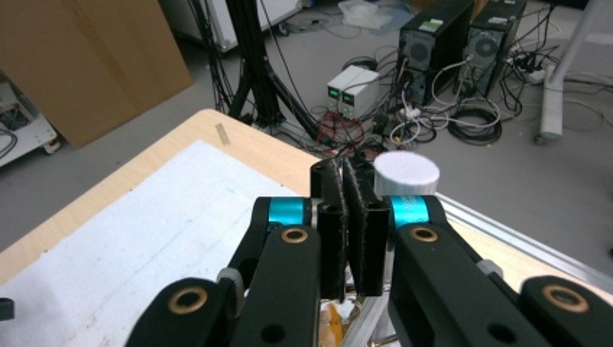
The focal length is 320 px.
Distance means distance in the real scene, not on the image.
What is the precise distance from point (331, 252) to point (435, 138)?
140.7cm

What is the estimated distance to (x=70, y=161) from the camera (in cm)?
156.9

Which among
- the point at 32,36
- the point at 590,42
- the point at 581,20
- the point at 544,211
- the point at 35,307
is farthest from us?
the point at 590,42

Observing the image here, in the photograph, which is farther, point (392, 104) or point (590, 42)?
point (590, 42)

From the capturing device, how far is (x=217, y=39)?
1.862 meters

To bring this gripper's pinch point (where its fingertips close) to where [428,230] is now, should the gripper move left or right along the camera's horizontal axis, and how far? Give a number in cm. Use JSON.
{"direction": "right", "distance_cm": 1.8}

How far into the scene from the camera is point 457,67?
1.501m

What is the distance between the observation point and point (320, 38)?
2.109 meters

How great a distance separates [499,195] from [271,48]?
164.4cm

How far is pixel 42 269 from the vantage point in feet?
1.311

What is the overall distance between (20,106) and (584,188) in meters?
2.588

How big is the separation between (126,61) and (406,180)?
6.185ft

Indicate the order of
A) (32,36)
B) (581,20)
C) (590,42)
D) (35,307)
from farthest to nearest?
(590,42) → (32,36) → (581,20) → (35,307)

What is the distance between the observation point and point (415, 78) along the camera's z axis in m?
1.444

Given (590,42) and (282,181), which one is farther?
(590,42)

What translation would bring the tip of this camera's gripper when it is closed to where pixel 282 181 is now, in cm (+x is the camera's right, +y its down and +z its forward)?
(-4.3, 0.6, 34.3)

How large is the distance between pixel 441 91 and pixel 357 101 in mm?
462

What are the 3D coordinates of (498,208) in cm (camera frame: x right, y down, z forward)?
(67.4, 12.7, 109.9)

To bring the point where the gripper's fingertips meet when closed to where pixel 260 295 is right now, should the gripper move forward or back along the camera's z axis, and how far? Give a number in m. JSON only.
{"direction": "back", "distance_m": 0.059}

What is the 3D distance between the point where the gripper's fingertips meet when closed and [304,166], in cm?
36.6

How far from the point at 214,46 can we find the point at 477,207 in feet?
3.555

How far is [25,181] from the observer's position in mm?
1513

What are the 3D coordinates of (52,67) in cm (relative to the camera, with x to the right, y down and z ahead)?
(-113.7, -47.4, 139.7)

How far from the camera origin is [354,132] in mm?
1453

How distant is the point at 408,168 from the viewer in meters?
0.079

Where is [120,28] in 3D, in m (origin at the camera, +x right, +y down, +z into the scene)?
(-0.900, -0.702, 1.511)
